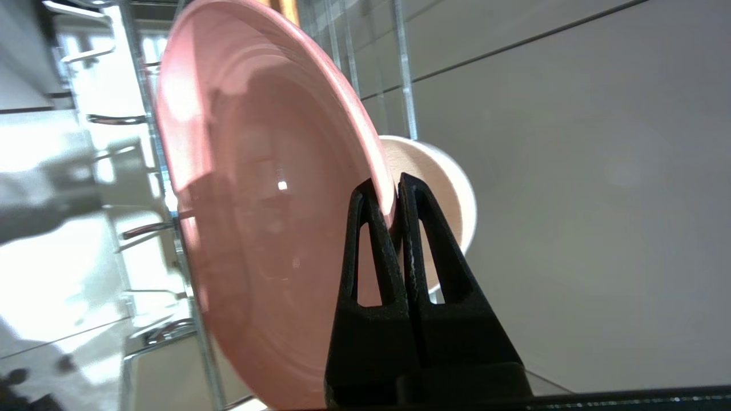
more distant of the spot at (633,236) / the spot at (543,263): The spot at (543,263).
more distant of the spot at (51,137) / the spot at (710,184): The spot at (51,137).
more distant of the spot at (136,210) / the spot at (76,342): The spot at (76,342).
